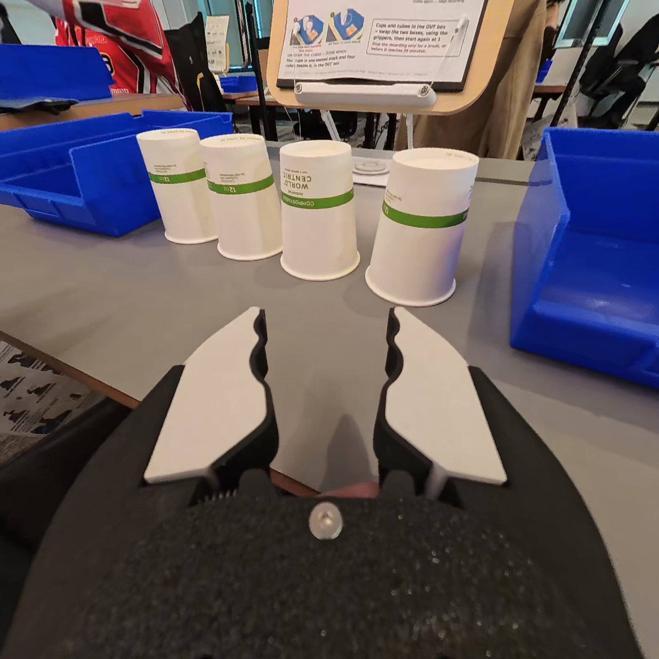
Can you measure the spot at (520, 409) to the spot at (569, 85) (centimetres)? About 176.0 centimetres, straight-line.
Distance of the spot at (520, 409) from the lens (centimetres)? The camera is 17.7 centimetres from the spot at (520, 409).
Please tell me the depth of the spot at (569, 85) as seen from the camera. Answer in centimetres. Around 119.5 centimetres.
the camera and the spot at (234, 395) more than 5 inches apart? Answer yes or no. No
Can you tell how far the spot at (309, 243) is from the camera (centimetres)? Its depth is about 26.4 centimetres.
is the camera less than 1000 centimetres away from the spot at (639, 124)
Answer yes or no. Yes
